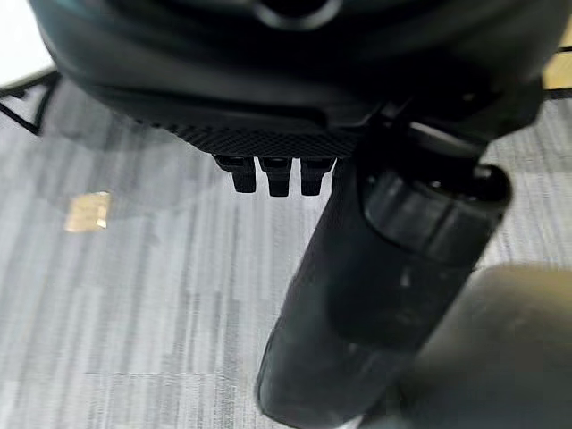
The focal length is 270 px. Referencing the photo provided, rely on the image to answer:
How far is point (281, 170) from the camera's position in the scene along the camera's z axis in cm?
13.3

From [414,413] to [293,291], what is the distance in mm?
83

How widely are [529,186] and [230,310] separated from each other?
77.3cm

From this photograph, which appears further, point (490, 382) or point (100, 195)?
point (100, 195)

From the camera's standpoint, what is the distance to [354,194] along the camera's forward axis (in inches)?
2.18

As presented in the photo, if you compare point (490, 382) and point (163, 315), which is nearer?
point (490, 382)

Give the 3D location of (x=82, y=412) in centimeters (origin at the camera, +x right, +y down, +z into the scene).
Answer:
(-48.7, 42.0, 60.8)

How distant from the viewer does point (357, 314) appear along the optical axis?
0.062 metres

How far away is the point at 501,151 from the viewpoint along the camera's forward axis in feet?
2.245

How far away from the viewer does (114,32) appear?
1.75 inches

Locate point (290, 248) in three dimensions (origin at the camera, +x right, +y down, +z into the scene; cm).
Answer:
(-2.1, 5.6, 67.2)

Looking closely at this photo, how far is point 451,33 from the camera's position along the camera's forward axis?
0.141ft

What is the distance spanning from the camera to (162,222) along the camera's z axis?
0.749 m

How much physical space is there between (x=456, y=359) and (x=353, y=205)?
0.117m

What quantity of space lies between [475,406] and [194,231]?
2.333 feet

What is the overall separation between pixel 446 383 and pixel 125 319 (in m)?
0.753

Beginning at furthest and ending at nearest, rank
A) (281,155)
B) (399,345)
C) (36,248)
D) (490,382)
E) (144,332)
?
(36,248) > (144,332) > (490,382) > (281,155) > (399,345)

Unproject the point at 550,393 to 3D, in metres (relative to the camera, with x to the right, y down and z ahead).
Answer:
(0.103, 0.068, 0.108)

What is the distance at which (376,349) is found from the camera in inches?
2.59

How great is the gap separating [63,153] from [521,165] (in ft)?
4.429

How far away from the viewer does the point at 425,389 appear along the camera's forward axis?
11.9 centimetres

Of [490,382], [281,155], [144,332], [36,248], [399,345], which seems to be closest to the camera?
[399,345]

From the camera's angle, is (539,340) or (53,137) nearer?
(539,340)
